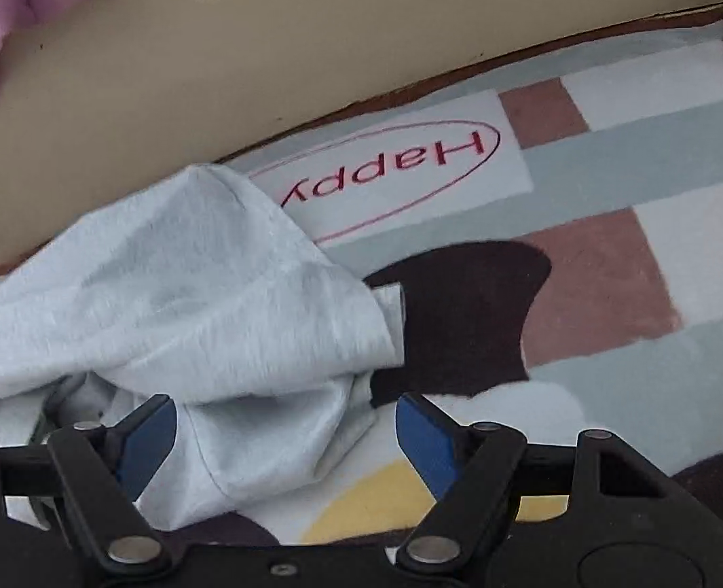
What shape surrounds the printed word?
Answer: An oval
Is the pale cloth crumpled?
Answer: Yes, it is crumpled
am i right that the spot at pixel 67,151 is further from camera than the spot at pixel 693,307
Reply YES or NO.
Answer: YES
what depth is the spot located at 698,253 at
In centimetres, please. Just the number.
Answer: 19.3
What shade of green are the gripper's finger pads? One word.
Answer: Blue
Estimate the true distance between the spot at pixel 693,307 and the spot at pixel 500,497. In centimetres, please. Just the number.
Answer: 16.6
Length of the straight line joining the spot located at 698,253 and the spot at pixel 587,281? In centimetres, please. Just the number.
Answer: 5.7
